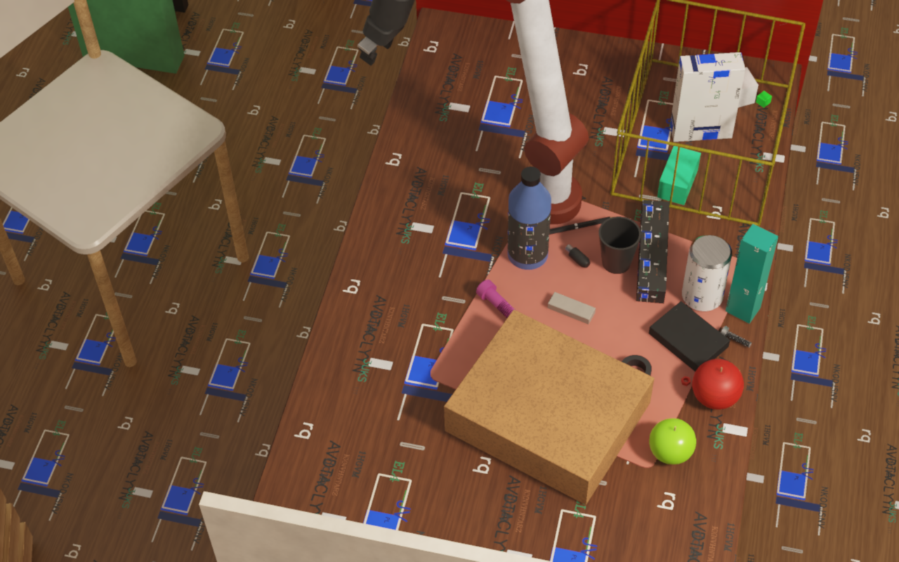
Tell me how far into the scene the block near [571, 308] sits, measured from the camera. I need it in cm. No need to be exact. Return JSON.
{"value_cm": 245}
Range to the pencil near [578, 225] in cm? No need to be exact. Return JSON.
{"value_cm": 256}
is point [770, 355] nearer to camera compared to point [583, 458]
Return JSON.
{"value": false}
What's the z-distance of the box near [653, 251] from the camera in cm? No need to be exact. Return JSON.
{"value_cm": 249}
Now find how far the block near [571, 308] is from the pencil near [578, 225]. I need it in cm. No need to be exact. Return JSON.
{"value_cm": 17}
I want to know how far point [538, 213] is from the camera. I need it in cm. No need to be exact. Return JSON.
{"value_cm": 240}
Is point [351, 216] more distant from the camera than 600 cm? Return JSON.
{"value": false}
